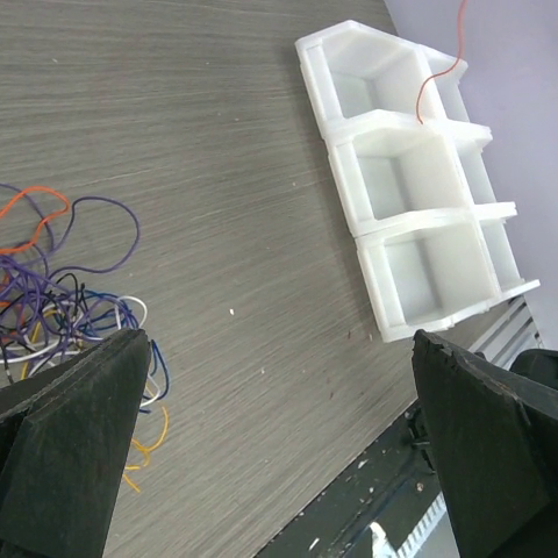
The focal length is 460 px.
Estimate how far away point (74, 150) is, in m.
0.356
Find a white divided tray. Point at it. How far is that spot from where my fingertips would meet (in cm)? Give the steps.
Where the fingertips would meet: at (279, 337), depth ≈ 14.9 cm
White divided tray: at (423, 214), depth ≈ 50.5 cm
Forward = object depth - fingertip depth = 50.5 - 14.9 = 35.6 cm
Right of the fingertips ≈ 15.2 cm
Down from the fingertips ≈ -9.3 cm
Straight-line distance = √(forward² + right² + down²) = √(35.6² + 15.2² + (-9.3)²) = 39.8 cm
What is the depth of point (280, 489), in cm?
40.0
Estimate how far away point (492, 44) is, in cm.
70.6
